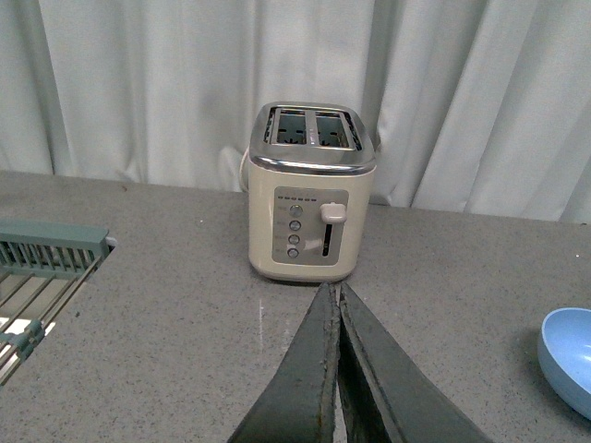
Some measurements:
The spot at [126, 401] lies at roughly 35.2 centimetres from the camera.
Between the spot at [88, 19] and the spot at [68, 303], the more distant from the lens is the spot at [88, 19].
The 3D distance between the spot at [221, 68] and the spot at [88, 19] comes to 21.4 centimetres.
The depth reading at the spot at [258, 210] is 44.1 centimetres.
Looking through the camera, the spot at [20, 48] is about 61.2 centimetres away.
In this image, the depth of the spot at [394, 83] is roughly 56.2 centimetres.
